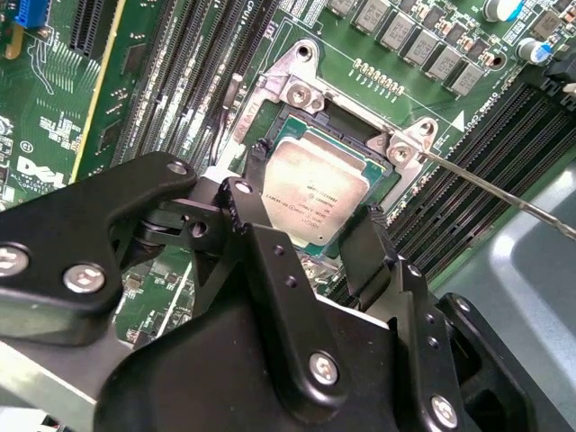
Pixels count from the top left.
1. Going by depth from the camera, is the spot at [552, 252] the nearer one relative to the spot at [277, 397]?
No.
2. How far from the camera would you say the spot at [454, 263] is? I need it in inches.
The depth of the spot at [454, 263] is 6.9 inches.
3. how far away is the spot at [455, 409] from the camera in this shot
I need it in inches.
Along the camera's viewing axis, the spot at [455, 409] is 2.8 inches out.
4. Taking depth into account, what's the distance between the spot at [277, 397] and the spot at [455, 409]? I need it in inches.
The distance of the spot at [277, 397] from the spot at [455, 409] is about 1.5 inches.
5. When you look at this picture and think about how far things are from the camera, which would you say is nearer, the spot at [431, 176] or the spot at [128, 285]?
The nearer to the camera, of the spot at [431, 176] and the spot at [128, 285], is the spot at [431, 176].
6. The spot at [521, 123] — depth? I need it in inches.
The spot at [521, 123] has a depth from the camera of 5.3 inches.
